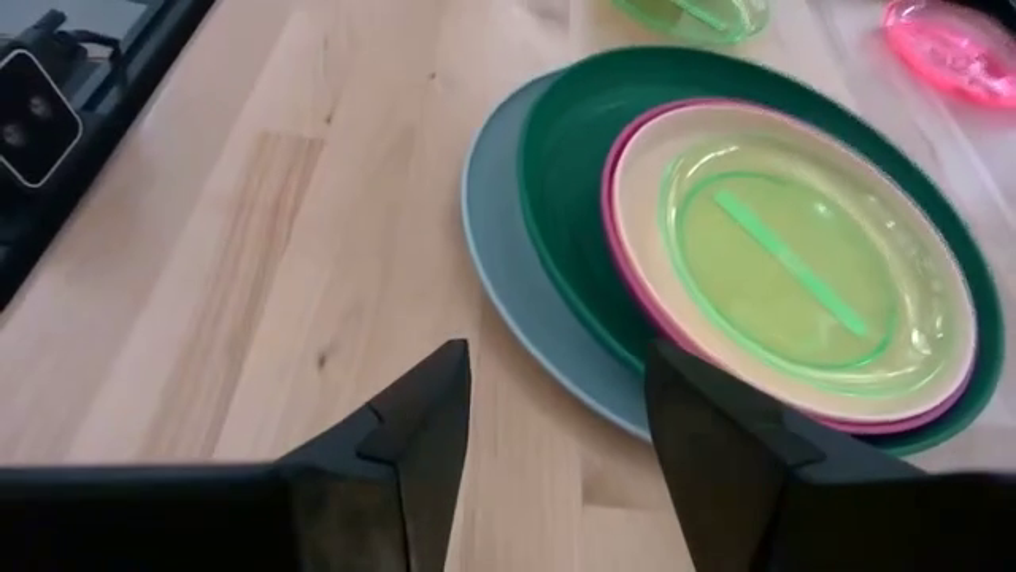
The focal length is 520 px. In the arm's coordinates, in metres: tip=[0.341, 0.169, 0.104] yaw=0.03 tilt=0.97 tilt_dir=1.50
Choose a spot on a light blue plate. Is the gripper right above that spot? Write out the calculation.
Light blue plate: pixel (600, 382)
Where the gripper would land: (493, 496)
Error right in the picture: about 0.042 m
Error up in the picture: about 0.043 m
Picture right, in the arm's axes = (cos(yaw), sin(yaw)) = (cos(0.03), sin(0.03)) = (1.000, 0.030)
Picture up, in the arm's axes = (-sin(yaw), cos(yaw)) = (-0.030, 1.000)
Move = error right * picture right + error up * picture up = 0.042 * (1.000, 0.030) + 0.043 * (-0.030, 1.000) = (0.041, 0.044) m
New position = tip + move = (0.341, 0.169) + (0.041, 0.044) = (0.382, 0.213) m
Distance to move = sqrt(0.041^2 + 0.044^2) = 0.060 m
Lined up (within 0.02 m)? 0.060 >= 0.02, so no
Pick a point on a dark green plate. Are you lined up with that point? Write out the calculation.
Dark green plate: pixel (637, 78)
Where the gripper would land: (493, 496)
Error right in the picture: about 0.079 m
Error up in the picture: about 0.232 m
Picture right, in the arm's axes = (cos(yaw), sin(yaw)) = (cos(0.03), sin(0.03)) = (1.000, 0.030)
Picture up, in the arm's axes = (-sin(yaw), cos(yaw)) = (-0.030, 1.000)
Move = error right * picture right + error up * picture up = 0.079 * (1.000, 0.030) + 0.232 * (-0.030, 1.000) = (0.072, 0.234) m
New position = tip + move = (0.341, 0.169) + (0.072, 0.234) = (0.413, 0.403) m
Distance to move = sqrt(0.072^2 + 0.234^2) = 0.245 m
Lined up (within 0.02 m)? 0.245 >= 0.02, so no
